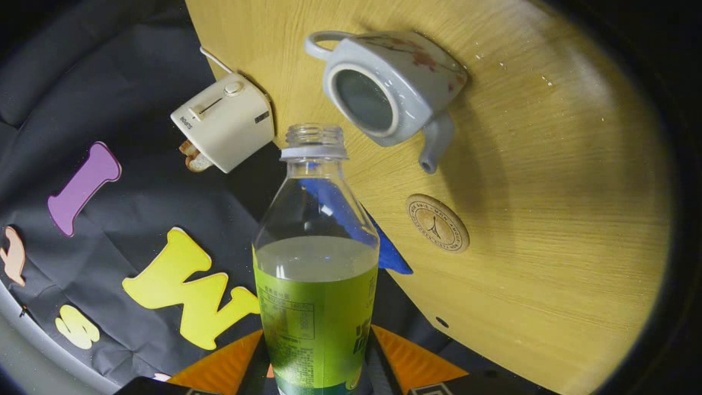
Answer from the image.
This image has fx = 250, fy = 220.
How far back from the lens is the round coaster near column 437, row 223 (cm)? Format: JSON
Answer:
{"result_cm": 34.7}
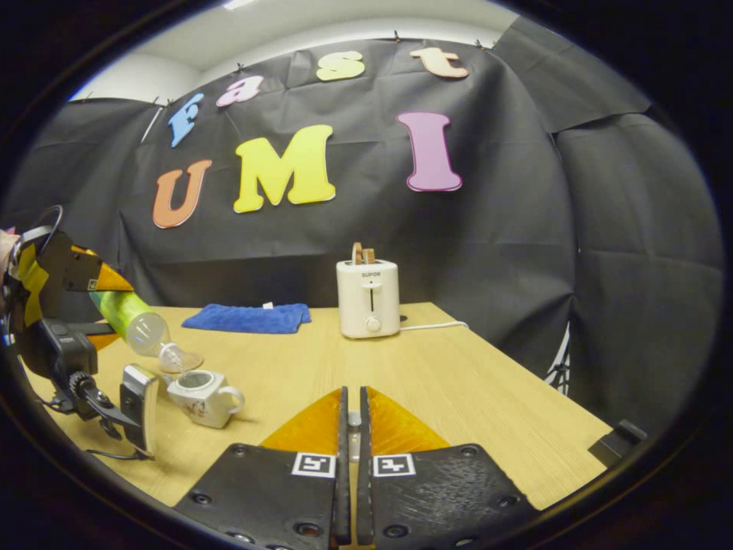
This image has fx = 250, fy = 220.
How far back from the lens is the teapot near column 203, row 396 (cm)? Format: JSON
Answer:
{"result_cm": 17.7}
